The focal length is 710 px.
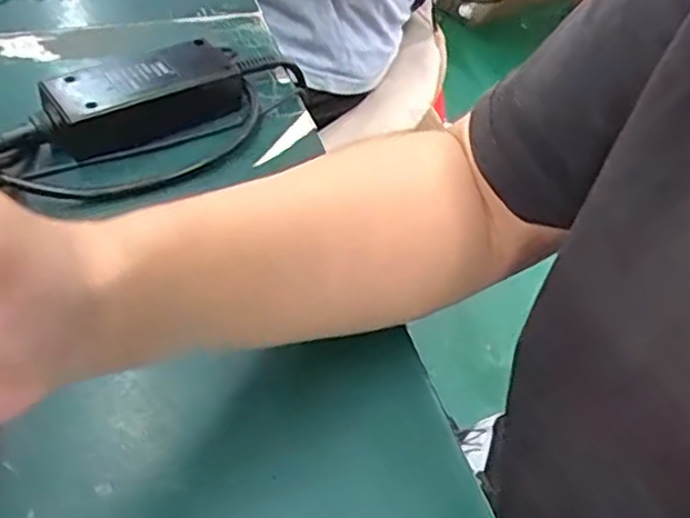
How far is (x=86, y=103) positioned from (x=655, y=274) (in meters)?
0.319

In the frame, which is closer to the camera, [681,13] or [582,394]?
[681,13]

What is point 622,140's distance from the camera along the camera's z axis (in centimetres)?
27.5

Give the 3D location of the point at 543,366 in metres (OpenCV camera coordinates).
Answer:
(0.096, 0.052, 0.345)

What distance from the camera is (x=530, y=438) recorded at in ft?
1.147

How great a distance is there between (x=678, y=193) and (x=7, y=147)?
0.348 meters

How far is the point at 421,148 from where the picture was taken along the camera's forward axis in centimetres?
35.5

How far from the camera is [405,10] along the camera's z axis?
0.925 metres

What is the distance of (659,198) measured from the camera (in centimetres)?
26.9

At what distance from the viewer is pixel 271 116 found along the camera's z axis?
1.559ft

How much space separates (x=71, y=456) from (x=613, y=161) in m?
0.252

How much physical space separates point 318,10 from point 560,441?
25.09 inches

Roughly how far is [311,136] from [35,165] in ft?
0.563

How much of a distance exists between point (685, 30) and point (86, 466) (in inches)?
11.24

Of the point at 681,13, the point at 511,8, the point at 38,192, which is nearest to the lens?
the point at 681,13

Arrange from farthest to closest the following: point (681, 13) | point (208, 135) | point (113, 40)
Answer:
point (113, 40) → point (208, 135) → point (681, 13)

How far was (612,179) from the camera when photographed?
28.3 cm

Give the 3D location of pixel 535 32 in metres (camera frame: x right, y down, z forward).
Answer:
(0.537, -0.640, 2.022)

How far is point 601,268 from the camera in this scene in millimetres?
303

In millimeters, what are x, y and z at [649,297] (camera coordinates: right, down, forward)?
(121, 15, 286)

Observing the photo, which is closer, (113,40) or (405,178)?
(405,178)

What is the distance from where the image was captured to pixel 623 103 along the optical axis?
273 mm
